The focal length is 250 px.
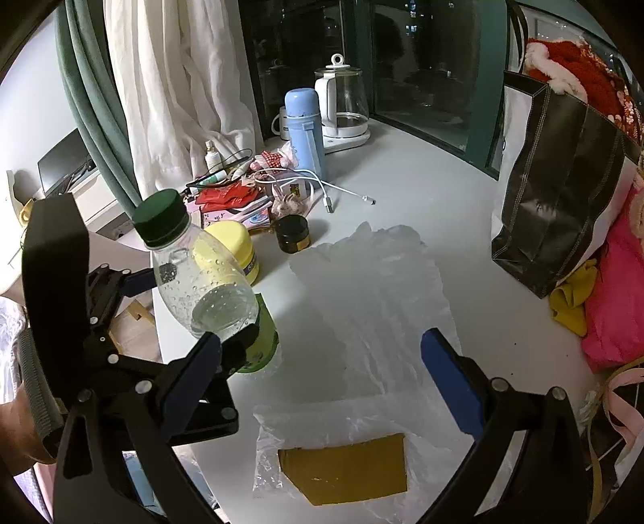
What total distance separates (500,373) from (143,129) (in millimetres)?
775

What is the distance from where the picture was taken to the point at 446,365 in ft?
0.27

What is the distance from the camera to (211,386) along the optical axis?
110mm

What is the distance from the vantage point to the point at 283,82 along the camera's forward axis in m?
0.73

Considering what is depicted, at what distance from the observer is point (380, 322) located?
0.24 metres

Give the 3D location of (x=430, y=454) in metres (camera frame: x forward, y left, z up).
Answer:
(0.174, -0.110, -0.186)

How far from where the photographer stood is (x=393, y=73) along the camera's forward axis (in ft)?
1.97

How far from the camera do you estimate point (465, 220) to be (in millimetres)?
408

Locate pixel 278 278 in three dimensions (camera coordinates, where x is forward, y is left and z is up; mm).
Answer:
(354, 61, -17)

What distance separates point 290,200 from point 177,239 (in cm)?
32.8

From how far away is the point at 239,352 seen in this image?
0.455 ft

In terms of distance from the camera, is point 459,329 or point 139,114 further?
point 139,114

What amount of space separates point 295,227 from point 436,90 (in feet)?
2.00

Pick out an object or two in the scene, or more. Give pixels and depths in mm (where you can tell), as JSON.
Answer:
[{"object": "glass kettle", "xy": [344, 105]}, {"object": "white worktop", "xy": [423, 193], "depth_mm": 465}, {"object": "black bag", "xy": [564, 181]}, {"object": "blue flask", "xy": [304, 129], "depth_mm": 388}, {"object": "clear bag", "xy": [374, 290]}, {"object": "small dark jar", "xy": [293, 233], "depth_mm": 361}]

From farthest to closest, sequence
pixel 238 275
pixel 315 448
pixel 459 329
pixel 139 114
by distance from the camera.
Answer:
pixel 139 114, pixel 459 329, pixel 315 448, pixel 238 275

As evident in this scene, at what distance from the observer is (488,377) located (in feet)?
0.76

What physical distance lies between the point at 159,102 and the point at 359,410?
629 millimetres

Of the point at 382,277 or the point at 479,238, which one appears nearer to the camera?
the point at 382,277
